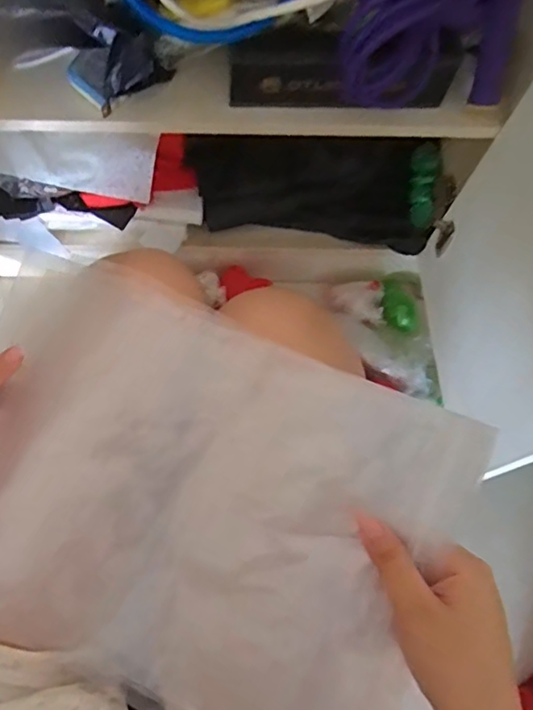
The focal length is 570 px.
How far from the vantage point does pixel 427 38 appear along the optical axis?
604 mm

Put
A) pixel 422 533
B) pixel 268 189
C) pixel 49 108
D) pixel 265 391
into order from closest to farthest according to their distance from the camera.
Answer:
pixel 422 533 < pixel 265 391 < pixel 49 108 < pixel 268 189

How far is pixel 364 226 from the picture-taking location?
925mm

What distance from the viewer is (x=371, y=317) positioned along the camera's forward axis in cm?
96.6

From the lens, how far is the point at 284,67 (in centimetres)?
63.8

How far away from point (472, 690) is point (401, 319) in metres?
0.714

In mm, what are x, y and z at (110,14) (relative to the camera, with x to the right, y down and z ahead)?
(-162, -348, 587)

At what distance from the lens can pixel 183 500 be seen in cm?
37.9

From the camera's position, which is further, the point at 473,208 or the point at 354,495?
the point at 473,208

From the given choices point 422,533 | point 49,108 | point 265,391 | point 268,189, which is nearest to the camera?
point 422,533

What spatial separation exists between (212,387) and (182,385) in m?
0.021

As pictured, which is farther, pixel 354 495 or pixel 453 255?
pixel 453 255

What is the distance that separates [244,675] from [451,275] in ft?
2.103

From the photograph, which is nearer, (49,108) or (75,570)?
(75,570)

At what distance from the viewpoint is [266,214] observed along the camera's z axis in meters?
0.898

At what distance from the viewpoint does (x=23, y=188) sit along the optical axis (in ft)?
2.494

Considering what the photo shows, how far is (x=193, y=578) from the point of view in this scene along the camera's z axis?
367 millimetres

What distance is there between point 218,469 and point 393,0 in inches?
18.70

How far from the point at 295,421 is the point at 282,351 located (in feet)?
0.156

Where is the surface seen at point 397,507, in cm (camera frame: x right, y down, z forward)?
(7.9, 9.4, 35.5)

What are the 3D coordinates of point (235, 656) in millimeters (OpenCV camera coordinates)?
(-21, 196, 357)

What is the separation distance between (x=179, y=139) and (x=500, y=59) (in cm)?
40.9

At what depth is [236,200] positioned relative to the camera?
868 mm
